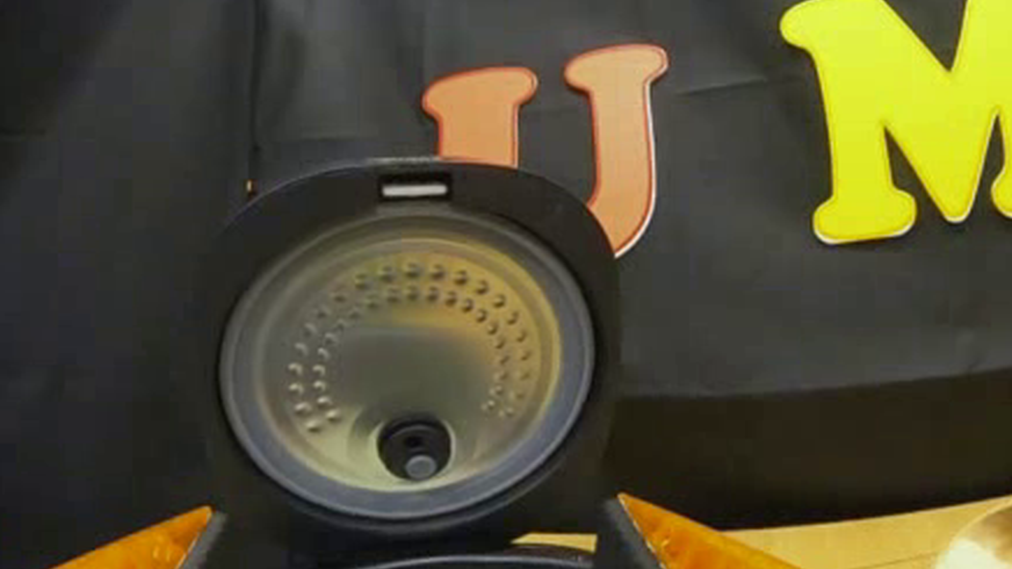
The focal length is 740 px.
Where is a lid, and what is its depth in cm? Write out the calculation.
Position in the image: (402, 356)
Edge pixels: (199, 371), (615, 336)
Span in pixels = sqrt((615 - 199)**2 + (371 - 336)**2) = 417 px
Physical span ~ 20.9 cm
Distance from the camera = focal length * physical span / span in pixels = 740 * 20.9 / 417 = 37.1 cm
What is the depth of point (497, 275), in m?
0.351
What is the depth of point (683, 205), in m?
0.758
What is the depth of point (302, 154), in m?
0.994
